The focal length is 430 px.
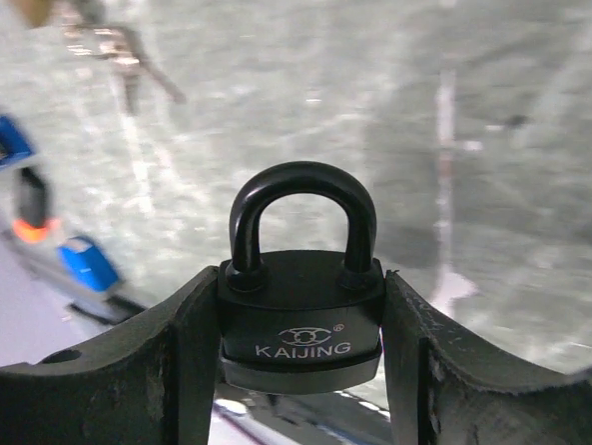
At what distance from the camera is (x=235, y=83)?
177mm

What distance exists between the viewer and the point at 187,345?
10.0cm

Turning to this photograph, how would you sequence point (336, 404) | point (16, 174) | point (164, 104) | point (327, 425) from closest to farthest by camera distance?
1. point (164, 104)
2. point (336, 404)
3. point (327, 425)
4. point (16, 174)

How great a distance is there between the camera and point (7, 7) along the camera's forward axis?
0.779ft

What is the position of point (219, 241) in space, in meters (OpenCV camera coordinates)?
(-0.045, 0.011, 0.261)

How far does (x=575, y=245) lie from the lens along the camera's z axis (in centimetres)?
13.3

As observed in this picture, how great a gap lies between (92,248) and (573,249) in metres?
0.36

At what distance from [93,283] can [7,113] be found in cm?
15.0

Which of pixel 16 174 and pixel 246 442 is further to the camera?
pixel 246 442

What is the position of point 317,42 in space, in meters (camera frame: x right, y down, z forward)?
(0.008, -0.060, 0.144)

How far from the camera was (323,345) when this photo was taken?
12.6 centimetres

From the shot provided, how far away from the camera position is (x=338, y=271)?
0.14 metres

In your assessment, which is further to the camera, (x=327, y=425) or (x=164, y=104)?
(x=327, y=425)

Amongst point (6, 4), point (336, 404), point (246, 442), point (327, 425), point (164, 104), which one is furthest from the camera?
point (246, 442)

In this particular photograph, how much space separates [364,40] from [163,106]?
4.57 inches

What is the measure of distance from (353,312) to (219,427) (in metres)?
0.47

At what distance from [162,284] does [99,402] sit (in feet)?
1.00

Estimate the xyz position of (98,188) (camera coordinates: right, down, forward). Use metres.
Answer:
(-0.138, -0.024, 0.311)

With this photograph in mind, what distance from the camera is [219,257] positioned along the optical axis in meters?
0.27

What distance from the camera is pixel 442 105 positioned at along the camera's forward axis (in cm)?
13.2

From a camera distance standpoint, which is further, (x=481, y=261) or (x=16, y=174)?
(x=16, y=174)

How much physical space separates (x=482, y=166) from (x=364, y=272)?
2.06 inches

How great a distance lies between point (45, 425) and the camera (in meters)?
0.06
